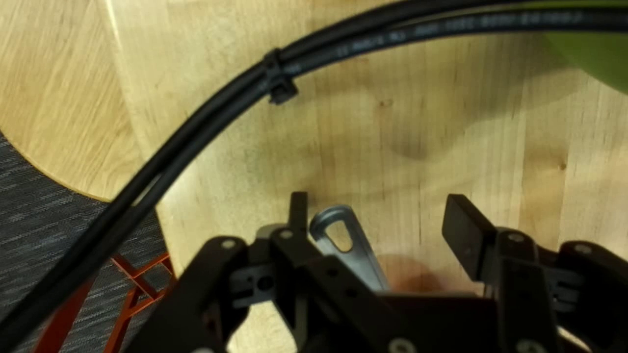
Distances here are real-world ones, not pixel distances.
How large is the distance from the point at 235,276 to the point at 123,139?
423 millimetres

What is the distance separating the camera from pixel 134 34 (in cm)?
14.6

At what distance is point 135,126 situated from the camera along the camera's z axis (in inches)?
6.18

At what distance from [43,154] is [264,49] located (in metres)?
0.434

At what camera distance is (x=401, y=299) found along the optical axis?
0.094 m

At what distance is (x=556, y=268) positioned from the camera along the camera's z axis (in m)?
0.114

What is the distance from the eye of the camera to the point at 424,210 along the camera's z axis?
0.190 m

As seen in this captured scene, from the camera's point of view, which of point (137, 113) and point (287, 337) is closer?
point (137, 113)

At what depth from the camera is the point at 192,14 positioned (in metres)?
0.146

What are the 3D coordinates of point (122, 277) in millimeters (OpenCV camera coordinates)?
(-657, 348, 1236)

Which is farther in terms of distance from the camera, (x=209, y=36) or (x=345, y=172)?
(x=345, y=172)

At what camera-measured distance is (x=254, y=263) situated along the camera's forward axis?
114 mm

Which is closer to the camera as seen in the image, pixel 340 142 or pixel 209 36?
pixel 209 36

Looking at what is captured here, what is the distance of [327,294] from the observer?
86 mm

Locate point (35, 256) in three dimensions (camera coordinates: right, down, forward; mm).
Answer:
(-920, 265, 1187)

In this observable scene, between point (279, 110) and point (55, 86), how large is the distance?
1.323 ft

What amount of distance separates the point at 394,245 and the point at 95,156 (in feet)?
1.389

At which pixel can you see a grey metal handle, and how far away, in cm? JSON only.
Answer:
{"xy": [360, 262], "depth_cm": 15.5}
